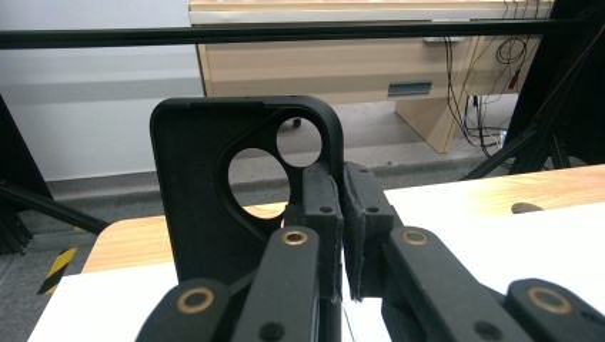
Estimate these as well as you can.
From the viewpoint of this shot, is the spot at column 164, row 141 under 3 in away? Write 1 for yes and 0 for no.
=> 0
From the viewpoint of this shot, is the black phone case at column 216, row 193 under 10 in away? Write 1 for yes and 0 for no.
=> 1
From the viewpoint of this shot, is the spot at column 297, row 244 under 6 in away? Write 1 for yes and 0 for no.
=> 1
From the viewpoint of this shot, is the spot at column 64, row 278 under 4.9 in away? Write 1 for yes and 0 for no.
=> 0
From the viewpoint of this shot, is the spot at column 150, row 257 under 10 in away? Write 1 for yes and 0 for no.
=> 0
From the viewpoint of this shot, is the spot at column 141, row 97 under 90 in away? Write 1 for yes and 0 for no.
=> 1
